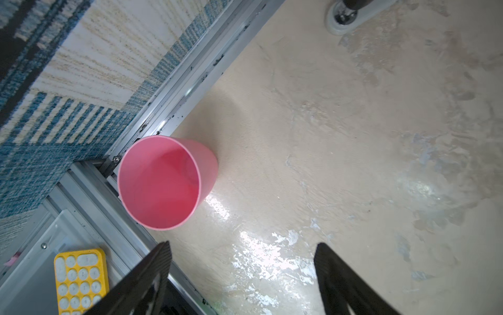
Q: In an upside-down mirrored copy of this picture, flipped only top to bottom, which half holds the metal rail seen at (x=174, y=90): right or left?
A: Left.
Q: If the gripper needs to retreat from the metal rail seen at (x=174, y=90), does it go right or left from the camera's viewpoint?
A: Right.
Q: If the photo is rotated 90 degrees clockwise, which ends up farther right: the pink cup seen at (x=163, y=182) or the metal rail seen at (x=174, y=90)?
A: The metal rail.
